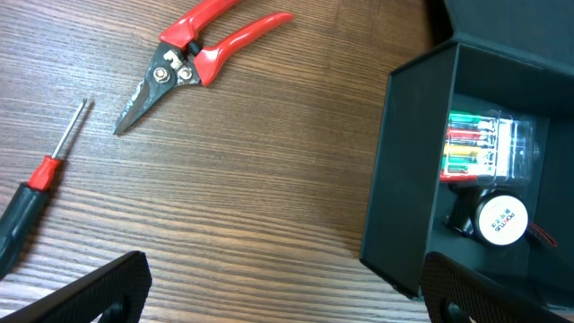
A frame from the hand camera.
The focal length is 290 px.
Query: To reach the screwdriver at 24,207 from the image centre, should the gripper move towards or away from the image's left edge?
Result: Towards
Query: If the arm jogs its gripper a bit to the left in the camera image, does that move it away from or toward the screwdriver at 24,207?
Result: Toward
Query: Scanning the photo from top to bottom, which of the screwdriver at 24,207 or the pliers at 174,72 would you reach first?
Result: The pliers
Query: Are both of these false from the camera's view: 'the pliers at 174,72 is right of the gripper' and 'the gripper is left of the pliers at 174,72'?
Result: Yes
